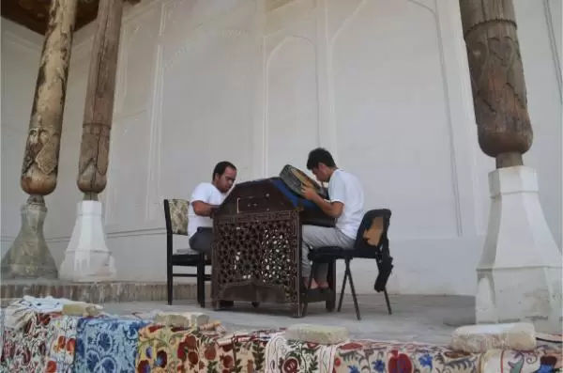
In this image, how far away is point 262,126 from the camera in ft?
19.9

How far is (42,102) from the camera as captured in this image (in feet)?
15.0

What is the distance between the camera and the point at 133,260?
7.05 m

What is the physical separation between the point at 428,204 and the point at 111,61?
381cm

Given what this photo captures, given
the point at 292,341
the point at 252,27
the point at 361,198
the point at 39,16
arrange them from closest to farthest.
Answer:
1. the point at 292,341
2. the point at 361,198
3. the point at 252,27
4. the point at 39,16

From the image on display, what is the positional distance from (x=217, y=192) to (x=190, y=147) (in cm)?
369

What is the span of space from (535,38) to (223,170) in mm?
3399

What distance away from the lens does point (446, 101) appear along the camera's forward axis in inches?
186

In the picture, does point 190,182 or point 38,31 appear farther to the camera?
point 38,31

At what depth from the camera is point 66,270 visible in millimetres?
4371

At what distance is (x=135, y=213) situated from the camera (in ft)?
24.1

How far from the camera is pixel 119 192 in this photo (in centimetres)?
771

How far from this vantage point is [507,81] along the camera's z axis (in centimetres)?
198

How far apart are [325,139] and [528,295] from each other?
3.88m

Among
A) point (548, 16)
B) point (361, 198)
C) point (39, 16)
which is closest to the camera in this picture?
point (361, 198)

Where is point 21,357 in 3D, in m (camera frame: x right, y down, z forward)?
(-1.33, 0.87, 2.24)

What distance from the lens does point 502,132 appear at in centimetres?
195

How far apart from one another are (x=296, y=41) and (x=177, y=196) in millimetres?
2939

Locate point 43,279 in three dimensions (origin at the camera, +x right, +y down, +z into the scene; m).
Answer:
(-2.33, 0.91, 4.27)

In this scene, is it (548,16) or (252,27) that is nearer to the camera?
(548,16)

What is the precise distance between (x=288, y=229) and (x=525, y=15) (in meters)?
3.69

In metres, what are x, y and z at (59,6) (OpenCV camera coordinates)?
(-2.48, -2.02, 4.89)

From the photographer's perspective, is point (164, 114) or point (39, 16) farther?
point (39, 16)
